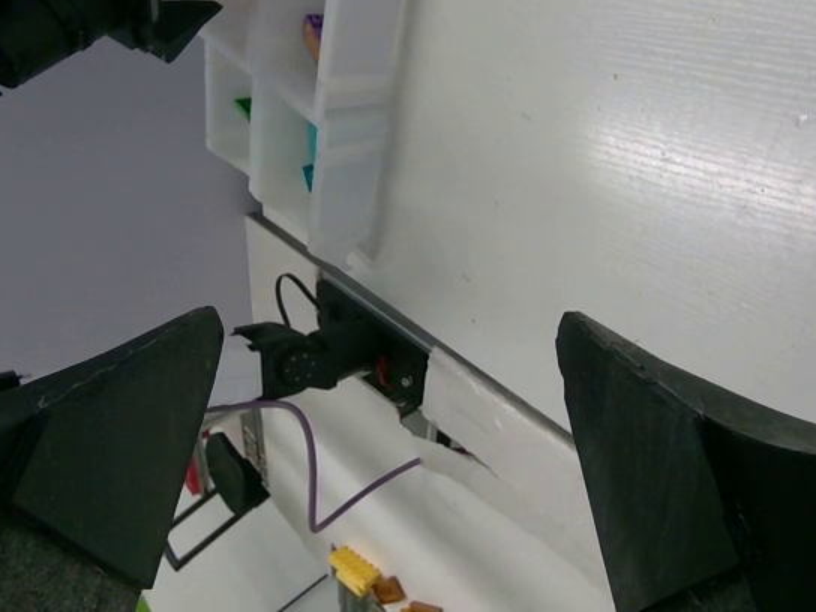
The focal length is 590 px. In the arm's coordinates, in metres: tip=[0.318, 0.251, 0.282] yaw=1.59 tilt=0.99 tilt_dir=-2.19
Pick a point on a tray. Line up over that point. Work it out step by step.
Tray: at (351, 72)
Where the gripper would land: (797, 173)
Gap right in the picture ≈ -0.320 m
Gap up in the picture ≈ 0.038 m
Picture right, in the arm's axes = (cos(yaw), sin(yaw)) = (cos(1.59), sin(1.59)) = (-0.019, 1.000)
Picture up, in the arm's axes = (-sin(yaw), cos(yaw)) = (-1.000, -0.019)
Move = gap right × picture right + gap up × picture up = -0.320 × (-0.019, 1.000) + 0.038 × (-1.000, -0.019) = (-0.032, -0.321) m
Goal = tip + move = (0.318, 0.251) + (-0.032, -0.321) = (0.286, -0.070) m
Length of the move = √((-0.032)² + (-0.321)²) = 0.323 m
Lined up already (within 0.02 m)? 0.323 ≥ 0.02, so no
